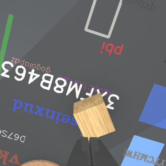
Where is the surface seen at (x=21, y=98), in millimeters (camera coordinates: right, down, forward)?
(-80, 20, 267)

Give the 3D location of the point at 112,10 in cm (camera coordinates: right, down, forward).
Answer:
(3.4, -8.3, 24.3)

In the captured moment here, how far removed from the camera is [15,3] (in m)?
0.238

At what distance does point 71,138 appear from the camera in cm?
28.4

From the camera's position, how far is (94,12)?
24.3 cm

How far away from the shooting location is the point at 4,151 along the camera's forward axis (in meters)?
0.287

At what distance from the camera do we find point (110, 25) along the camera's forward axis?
0.247 m

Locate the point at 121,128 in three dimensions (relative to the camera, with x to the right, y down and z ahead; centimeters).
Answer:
(5.1, 6.1, 28.2)

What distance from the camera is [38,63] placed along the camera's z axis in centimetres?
25.6

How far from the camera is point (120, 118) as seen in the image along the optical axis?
0.913 feet

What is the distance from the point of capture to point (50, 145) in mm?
286

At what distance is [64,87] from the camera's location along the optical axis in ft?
0.870
